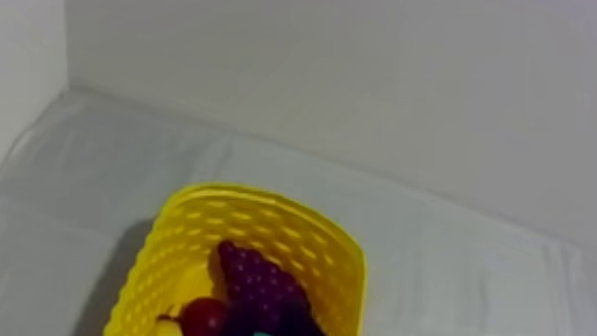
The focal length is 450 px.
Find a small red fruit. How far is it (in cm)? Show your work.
Location: (201, 321)
Edges: (181, 332), (214, 298)
Size in the image = √((214 − 181)² + (332 − 298)²) = 47 px
Real size ≈ 4.7 cm
Depth = focal length × real size / size in the image = 450 × 4.7 / 47 = 45.0 cm
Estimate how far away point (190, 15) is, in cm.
54.6
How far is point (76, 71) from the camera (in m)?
0.644
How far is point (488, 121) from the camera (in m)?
0.552
